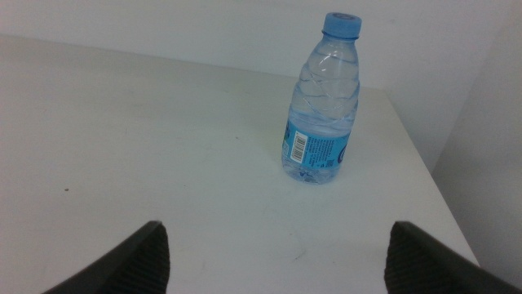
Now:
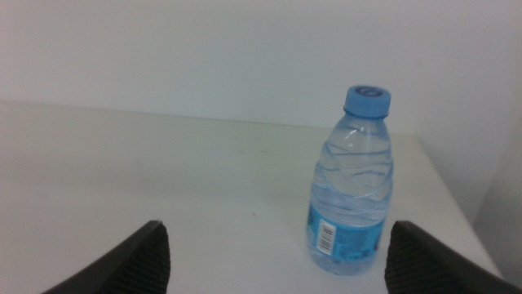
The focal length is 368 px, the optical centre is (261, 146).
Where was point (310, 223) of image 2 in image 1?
[286, 138]
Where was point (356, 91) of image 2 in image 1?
[333, 15]
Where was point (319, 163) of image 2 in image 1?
[297, 82]
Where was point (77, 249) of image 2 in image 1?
[79, 151]
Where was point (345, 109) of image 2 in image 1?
[323, 31]
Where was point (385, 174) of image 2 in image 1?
[352, 90]
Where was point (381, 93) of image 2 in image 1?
[354, 18]
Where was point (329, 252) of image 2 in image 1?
[300, 161]
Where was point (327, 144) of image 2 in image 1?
[305, 64]
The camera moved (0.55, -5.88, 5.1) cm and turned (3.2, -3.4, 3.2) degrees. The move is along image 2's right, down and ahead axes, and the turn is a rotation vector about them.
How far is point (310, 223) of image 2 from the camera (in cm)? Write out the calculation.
Same point in image 1: (286, 138)
Lens distortion: small
Without the rotation = (286, 138) rotated by (-3.2, 3.4, -3.2) degrees = (308, 157)
Parallax in y = 157 - 223 = -66 px
Pixels from centre = 157 - 146 = 11 px
Depth = (focal length * move down - pixels from centre * move ahead) / parallax = (368 * (-5.88) - 11 * 5.1) / (-66) = (-2163.84 - 56.1) / (-66) = -2219.94 / (-66) = 33.6 cm
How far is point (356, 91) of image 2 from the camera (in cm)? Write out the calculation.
Same point in image 1: (333, 15)
Lens distortion: small
Without the rotation = (333, 15) rotated by (-3.2, 3.4, -3.2) degrees = (348, 32)
Parallax in y = 32 - 91 = -59 px
Pixels from centre = 32 - 146 = -114 px
Depth = (focal length * move down - pixels from centre * move ahead) / parallax = (368 * (-5.88) - (-114) * 5.1) / (-59) = (-2163.84 - (-581.4)) / (-59) = -1582.44 / (-59) = 26.8 cm
